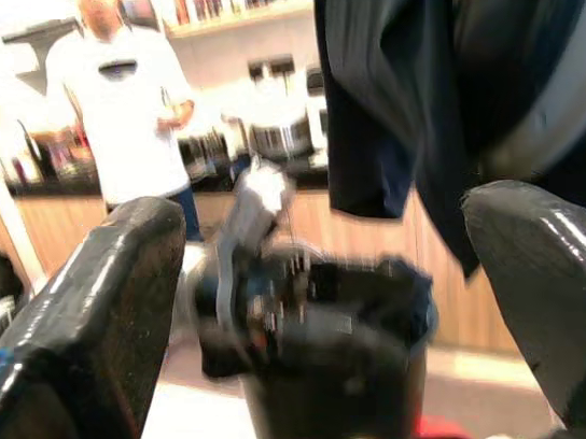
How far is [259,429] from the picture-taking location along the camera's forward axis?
0.443 meters

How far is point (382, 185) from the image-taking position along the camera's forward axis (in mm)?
565

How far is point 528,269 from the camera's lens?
0.076 meters

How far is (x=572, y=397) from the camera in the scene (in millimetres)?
69

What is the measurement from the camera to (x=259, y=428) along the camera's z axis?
0.442 metres

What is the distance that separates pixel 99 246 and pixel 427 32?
0.277 m

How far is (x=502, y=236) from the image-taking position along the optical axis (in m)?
0.084

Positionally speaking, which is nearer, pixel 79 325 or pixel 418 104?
pixel 79 325

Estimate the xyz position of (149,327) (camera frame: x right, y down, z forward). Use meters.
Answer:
(-0.025, 0.019, 0.077)

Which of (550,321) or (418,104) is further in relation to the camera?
(418,104)

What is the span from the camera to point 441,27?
0.910ft

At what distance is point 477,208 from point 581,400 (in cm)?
4.2

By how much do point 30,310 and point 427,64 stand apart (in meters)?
0.285

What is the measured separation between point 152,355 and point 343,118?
0.501m

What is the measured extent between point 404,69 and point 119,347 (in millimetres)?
302

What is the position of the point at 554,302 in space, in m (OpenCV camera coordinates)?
(0.043, 0.014, 0.070)

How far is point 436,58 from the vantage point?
0.282 meters

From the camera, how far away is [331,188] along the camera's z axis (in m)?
0.566

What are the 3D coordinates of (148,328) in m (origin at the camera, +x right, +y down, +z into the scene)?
(-0.025, 0.019, 0.076)
